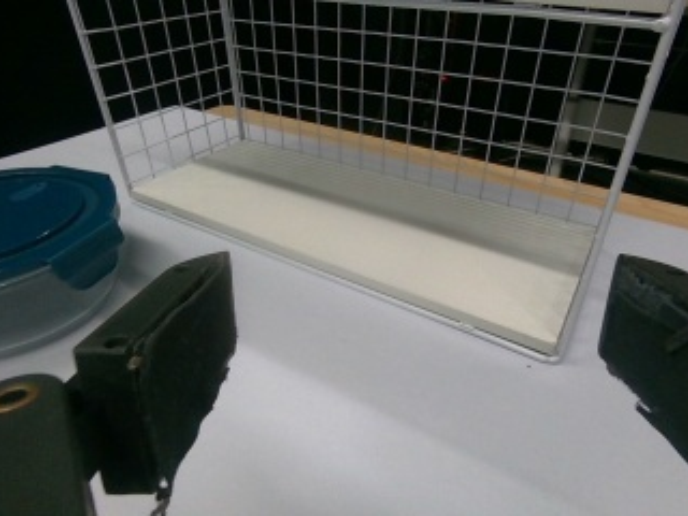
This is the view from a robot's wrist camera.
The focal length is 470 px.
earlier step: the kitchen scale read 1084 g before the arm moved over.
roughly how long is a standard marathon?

about 42 km

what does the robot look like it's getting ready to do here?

probably put something on the rack

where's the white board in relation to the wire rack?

the white board is lying in the bottom of the wire rack.

Distance of the point at (325, 282) from the lens?

13.7 inches

What margin of depth does the point at (566, 216) have over the container at (7, 259)?

5.7 inches

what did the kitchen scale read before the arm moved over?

the kitchen scale read 1084 g.

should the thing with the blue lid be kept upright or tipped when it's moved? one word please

upright

What is the distance between the camera and the point at (192, 289)?

3.2 inches

